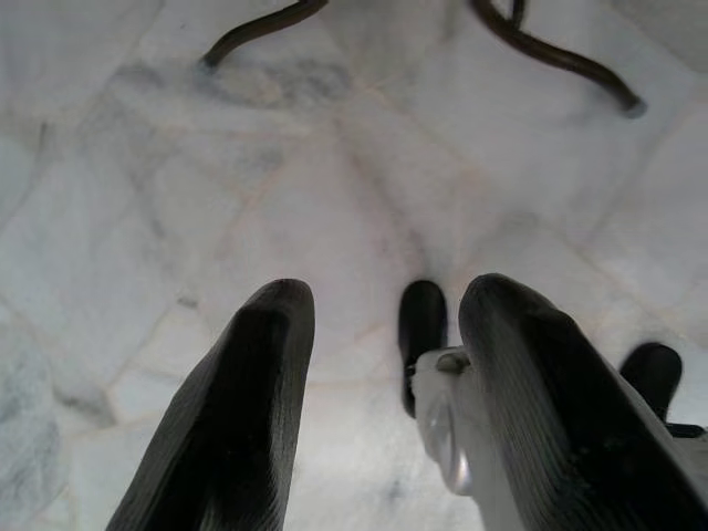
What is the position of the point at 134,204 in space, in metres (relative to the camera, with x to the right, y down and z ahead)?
(-0.366, -0.102, 0.727)

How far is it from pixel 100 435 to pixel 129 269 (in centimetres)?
27.6

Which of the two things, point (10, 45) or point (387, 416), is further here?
point (10, 45)

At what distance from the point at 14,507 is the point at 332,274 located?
26.30 inches

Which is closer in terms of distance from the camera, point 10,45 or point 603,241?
point 603,241

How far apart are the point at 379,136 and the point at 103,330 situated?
541 mm

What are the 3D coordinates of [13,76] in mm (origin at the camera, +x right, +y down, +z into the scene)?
(-636, -350, 820)

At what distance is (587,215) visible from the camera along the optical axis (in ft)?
2.10

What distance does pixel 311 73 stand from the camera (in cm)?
68.3

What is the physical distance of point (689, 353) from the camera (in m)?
0.62

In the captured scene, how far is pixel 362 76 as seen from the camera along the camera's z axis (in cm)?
67.3

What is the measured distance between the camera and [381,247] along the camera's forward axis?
0.67 meters

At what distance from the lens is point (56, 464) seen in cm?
73.9

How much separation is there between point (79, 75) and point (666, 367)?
41.52 inches

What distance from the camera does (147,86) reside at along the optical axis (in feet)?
2.45

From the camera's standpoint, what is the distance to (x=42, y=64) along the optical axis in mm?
815

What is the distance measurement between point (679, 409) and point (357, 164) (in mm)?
575

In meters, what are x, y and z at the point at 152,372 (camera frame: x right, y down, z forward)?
(-0.331, 0.170, 0.715)

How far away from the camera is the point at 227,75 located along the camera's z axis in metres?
0.71

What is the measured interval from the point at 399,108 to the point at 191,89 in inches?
13.36
